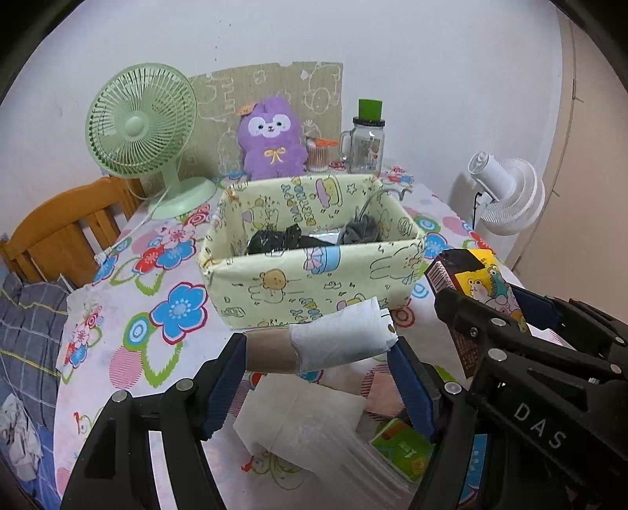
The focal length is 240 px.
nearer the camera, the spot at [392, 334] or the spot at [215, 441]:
the spot at [392, 334]
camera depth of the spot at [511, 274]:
297 millimeters
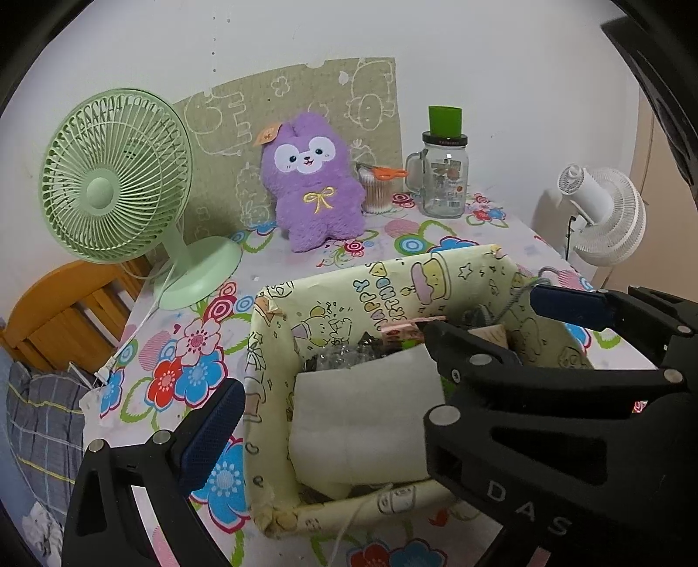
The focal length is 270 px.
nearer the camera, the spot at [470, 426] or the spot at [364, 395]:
the spot at [470, 426]
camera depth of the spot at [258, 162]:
400 millimeters
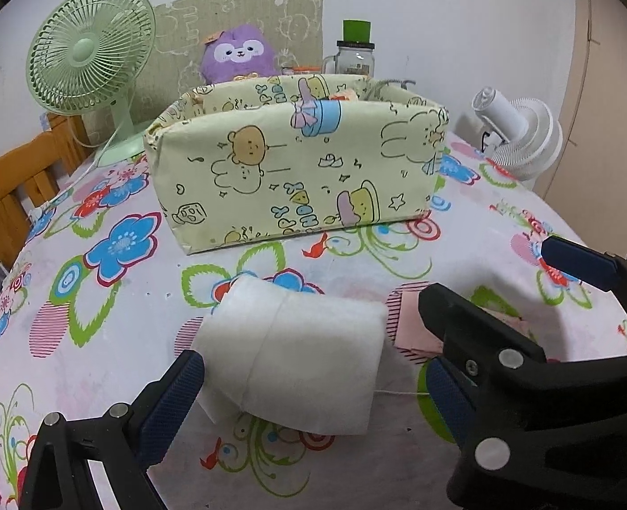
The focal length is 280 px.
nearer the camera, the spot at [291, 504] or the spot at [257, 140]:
the spot at [291, 504]
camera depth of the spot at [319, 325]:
126 millimeters
